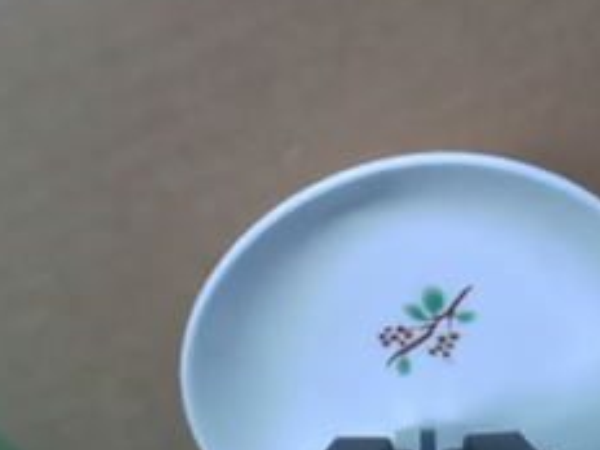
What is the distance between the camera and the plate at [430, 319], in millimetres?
232 mm
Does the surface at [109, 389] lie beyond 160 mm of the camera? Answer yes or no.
yes
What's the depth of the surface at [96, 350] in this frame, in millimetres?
265 mm
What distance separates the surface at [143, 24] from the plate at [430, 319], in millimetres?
79 mm
